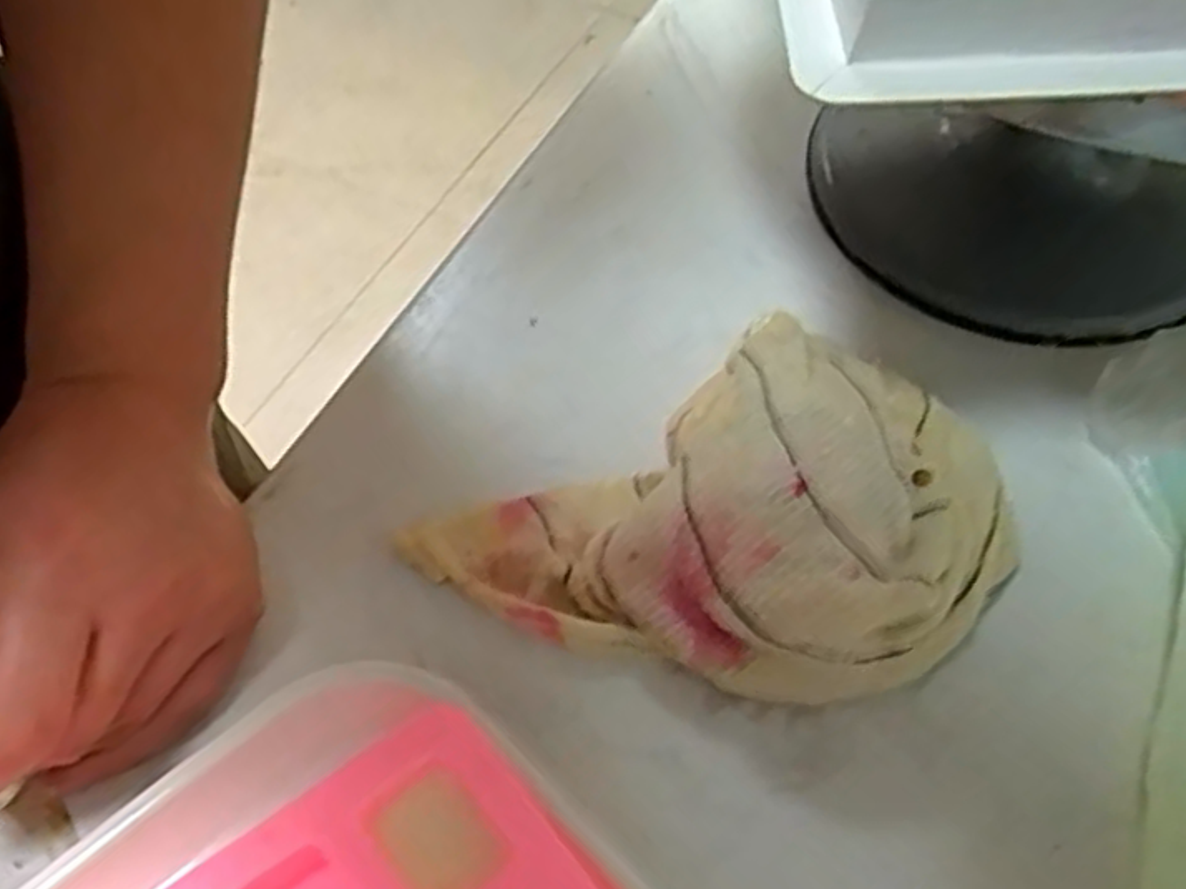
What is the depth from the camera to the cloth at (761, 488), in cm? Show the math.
Opposite edges: (399, 535), (1014, 570)
True size parallel to the image plane ~ 19.3 cm
Size in the image = sqrt((1014 - 399)**2 + (570 - 535)**2) = 616 px
Focal length ~ 1020 px
Distance = focal length * true size / size in the image = 1020 * 19.3 / 616 = 32.0 cm
